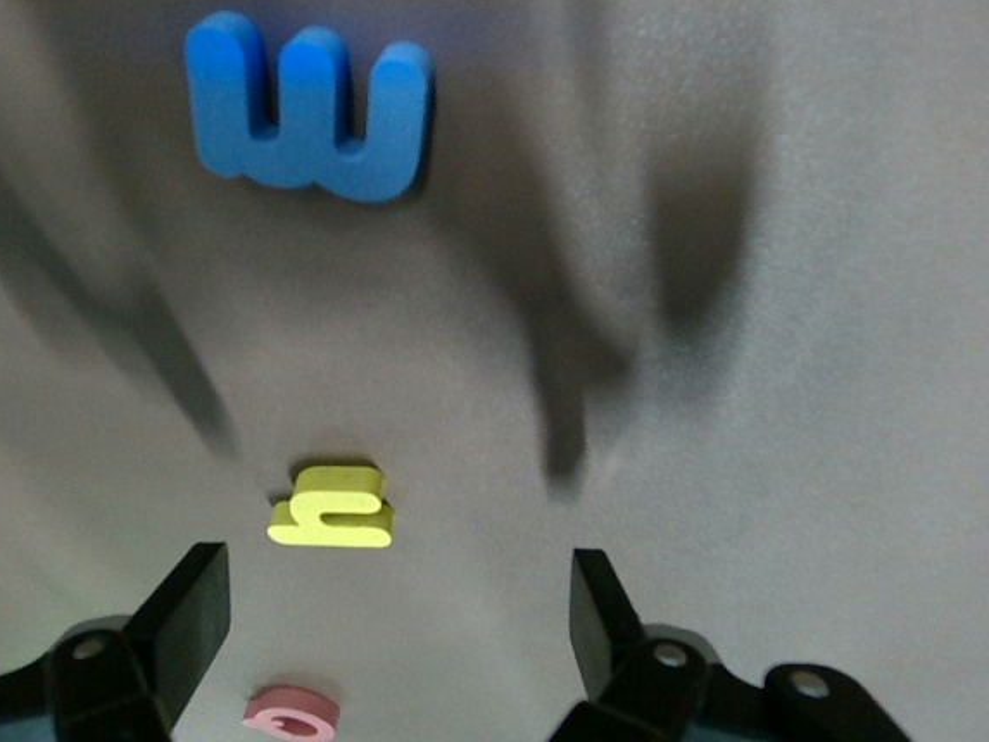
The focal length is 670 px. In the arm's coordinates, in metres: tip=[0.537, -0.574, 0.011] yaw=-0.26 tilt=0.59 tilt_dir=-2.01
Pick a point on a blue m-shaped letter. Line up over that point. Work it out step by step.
Blue m-shaped letter: at (304, 150)
Going straight down, the gripper lands at: (410, 529)
Error right in the image: about -0.010 m
Error up in the image: about 0.108 m
Image right, in the arm's axes = (cos(yaw), sin(yaw)) = (cos(-0.26), sin(-0.26)) = (0.966, -0.257)
Image up, in the arm's axes = (-sin(yaw), cos(yaw)) = (0.257, 0.966)
Move = error right * image right + error up * image up = -0.010 * (0.966, -0.257) + 0.108 * (0.257, 0.966) = (0.018, 0.107) m
Goal = tip + move = (0.537, -0.574) + (0.018, 0.107) = (0.555, -0.467) m
Distance to move = sqrt(0.018^2 + 0.107^2) = 0.109 m
Lined up already (within 0.02 m)? 0.109 >= 0.02, so no
